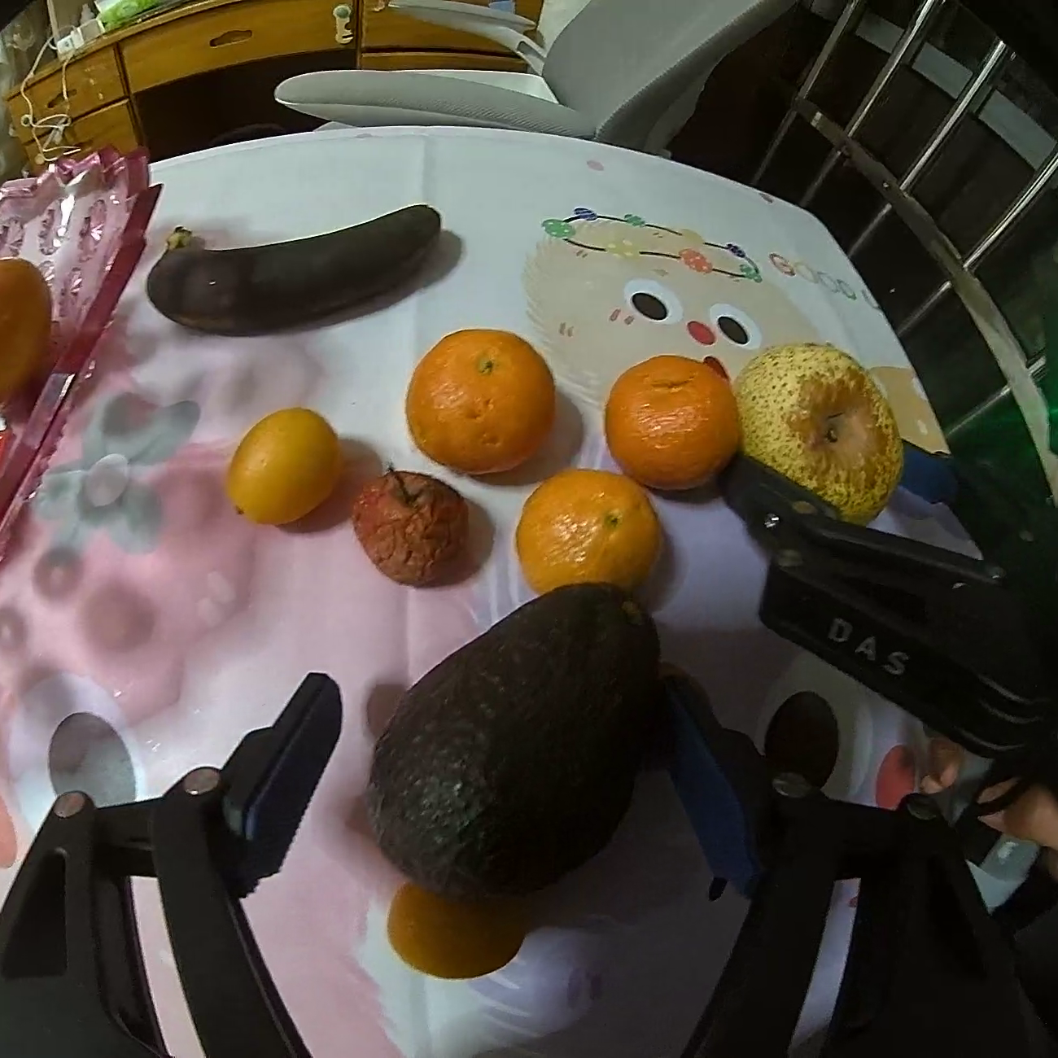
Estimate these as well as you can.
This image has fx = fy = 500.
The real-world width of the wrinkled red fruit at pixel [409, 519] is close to 3.1 centimetres.
